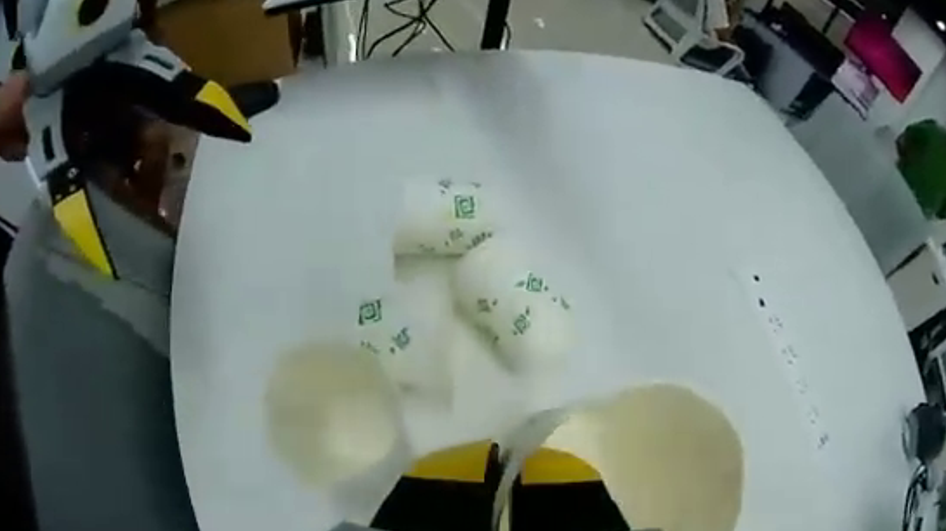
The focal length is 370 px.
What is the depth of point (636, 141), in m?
0.459
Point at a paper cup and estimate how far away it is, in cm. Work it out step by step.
Pixel: (446, 219)
Endpoints: (400, 216), (492, 220)
Apparent size = √((492 - 400)² + (220 - 216)²) = 92 px
Actual size ≈ 6.9 cm
Distance = focal length × actual size / apparent size = 370 × 6.9 / 92 = 27.8 cm
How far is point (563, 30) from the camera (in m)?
2.268
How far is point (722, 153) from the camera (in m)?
0.511
